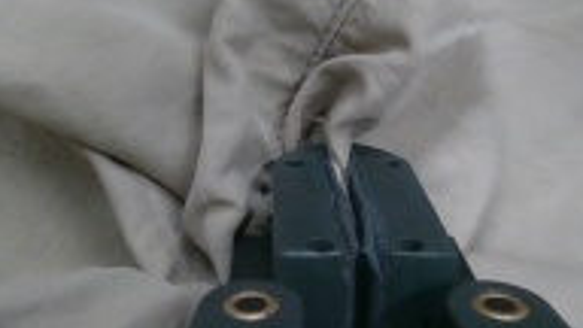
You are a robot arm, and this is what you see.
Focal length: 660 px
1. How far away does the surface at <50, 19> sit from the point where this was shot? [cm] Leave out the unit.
11.7
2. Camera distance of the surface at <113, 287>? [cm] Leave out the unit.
10.4
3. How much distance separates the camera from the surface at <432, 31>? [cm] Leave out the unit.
12.9
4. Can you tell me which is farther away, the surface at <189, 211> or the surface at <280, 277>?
surface at <189, 211>
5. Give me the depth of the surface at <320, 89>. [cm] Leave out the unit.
11.9
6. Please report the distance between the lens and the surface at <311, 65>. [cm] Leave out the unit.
12.3
